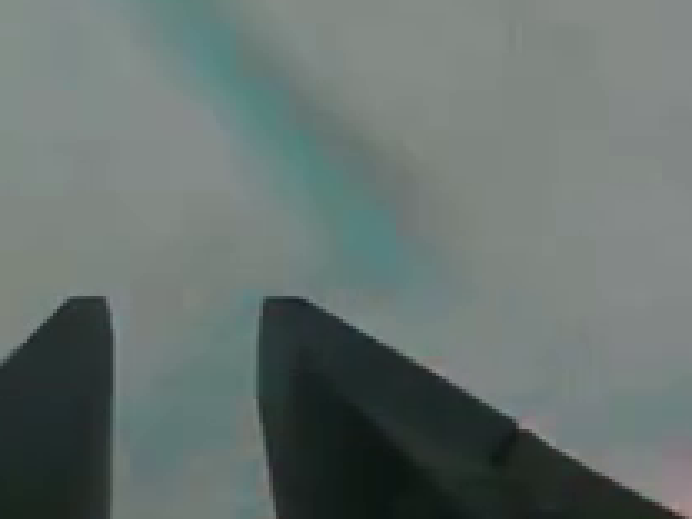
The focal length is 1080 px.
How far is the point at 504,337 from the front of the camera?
162 mm

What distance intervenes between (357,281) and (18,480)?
9.6cm

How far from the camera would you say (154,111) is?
15.3cm

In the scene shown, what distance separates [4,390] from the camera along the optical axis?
0.08m

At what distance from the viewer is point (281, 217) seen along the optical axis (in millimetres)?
156

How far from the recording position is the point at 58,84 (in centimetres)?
15.1

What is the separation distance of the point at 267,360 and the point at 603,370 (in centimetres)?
7.0

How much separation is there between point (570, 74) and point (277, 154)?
0.136ft

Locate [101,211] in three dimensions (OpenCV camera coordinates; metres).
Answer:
(-0.035, -0.007, 0.153)

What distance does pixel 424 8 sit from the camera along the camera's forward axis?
155 mm

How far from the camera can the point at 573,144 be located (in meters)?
0.16

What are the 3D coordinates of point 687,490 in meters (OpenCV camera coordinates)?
(0.045, 0.031, 0.167)

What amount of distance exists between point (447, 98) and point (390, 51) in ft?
0.03

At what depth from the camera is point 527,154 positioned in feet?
0.52

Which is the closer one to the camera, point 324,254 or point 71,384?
point 71,384

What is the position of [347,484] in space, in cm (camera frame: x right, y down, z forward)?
(0.0, 1.7, 8.6)

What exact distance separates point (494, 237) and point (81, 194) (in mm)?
58

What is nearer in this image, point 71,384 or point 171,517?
point 71,384

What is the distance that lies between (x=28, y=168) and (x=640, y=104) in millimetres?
86

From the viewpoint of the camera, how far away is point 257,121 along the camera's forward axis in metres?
0.15
